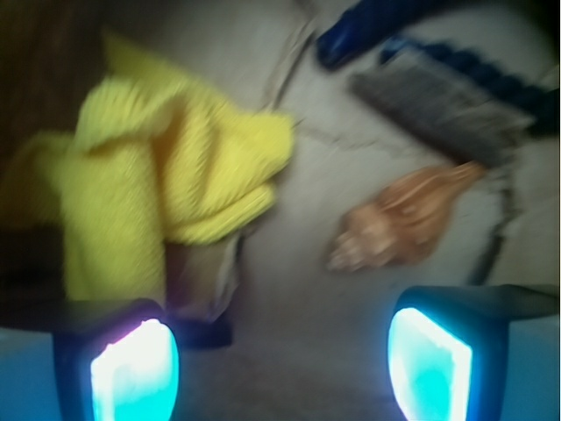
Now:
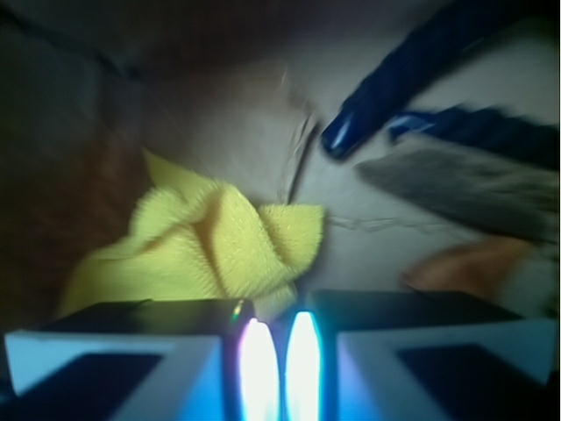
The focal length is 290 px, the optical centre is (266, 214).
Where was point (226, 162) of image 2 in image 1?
[207, 53]
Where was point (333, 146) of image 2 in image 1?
[329, 51]
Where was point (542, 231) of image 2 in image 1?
[499, 163]
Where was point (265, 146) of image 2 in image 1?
[255, 42]
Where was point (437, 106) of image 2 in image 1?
[427, 39]
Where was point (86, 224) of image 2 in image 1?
[22, 100]
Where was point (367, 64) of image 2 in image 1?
out of view
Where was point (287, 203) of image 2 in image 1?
[272, 107]
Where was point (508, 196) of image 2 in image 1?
[478, 125]
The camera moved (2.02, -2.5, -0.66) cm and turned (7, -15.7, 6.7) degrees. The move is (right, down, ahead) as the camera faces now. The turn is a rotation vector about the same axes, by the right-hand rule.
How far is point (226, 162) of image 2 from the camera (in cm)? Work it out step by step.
Same point in image 1: (207, 53)
Lens distortion: small
Without the rotation = (207, 53) rotated by (-7, 15.7, -6.7) degrees = (273, 103)
Shift in y = 103 − 162 = -59 px
Pixels from centre = 103 − 214 = -111 px
Depth = (focal length × move down − pixels from centre × move ahead) / shift = (290 × (-2.5) − (-111) × (-0.66)) / (-59) = (-725 − 73.26) / (-59) = -798.26 / (-59) = 13.5 cm
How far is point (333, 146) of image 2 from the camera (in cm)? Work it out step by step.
Same point in image 1: (329, 51)
Lens distortion: small
Without the rotation = (329, 51) rotated by (-7, 15.7, -6.7) degrees = (394, 72)
Shift in y = 72 − 146 = -74 px
Pixels from centre = 72 − 214 = -142 px
Depth = (focal length × move down − pixels from centre × move ahead) / shift = (290 × (-2.5) − (-142) × (-0.66)) / (-74) = (-725 − 93.72) / (-74) = -818.72 / (-74) = 11.1 cm
